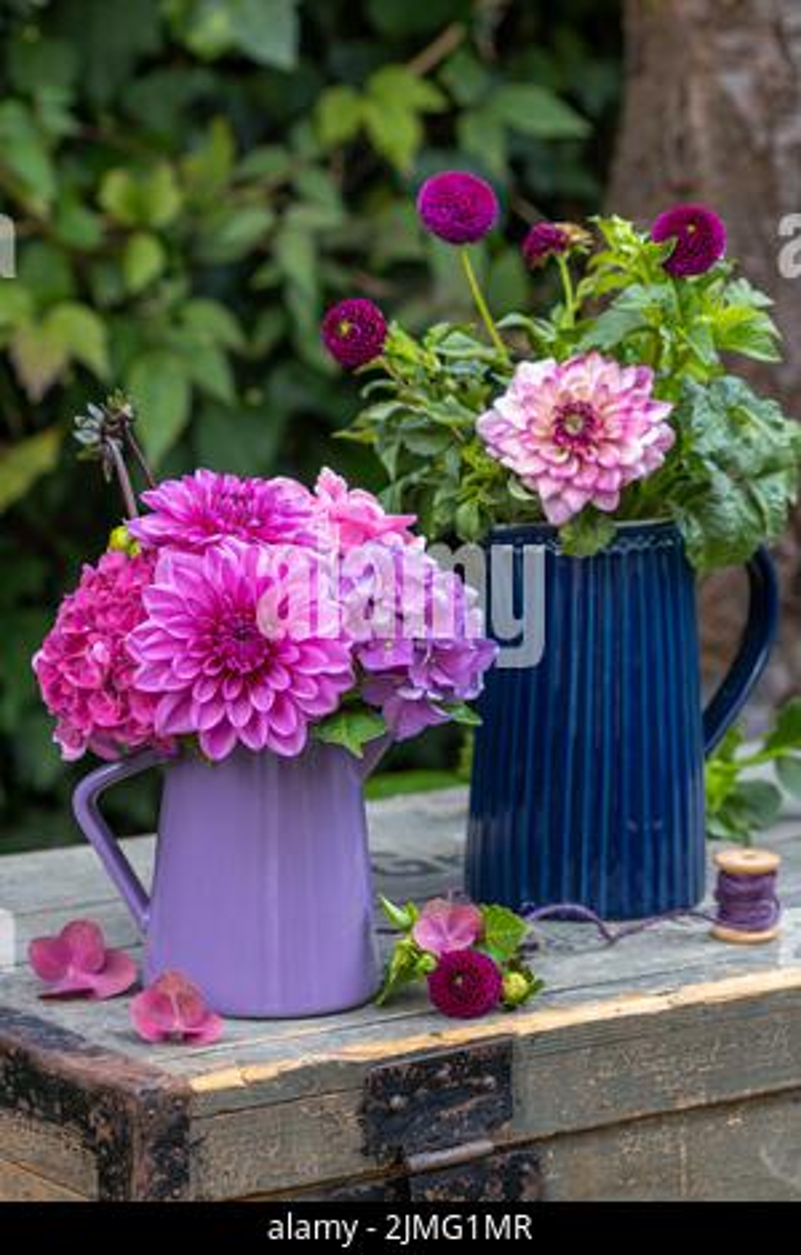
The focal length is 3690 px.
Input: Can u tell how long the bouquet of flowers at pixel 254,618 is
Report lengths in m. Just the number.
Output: 0.21
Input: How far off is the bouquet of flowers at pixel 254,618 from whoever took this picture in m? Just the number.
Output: 1.78
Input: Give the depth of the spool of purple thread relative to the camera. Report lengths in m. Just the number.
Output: 1.96
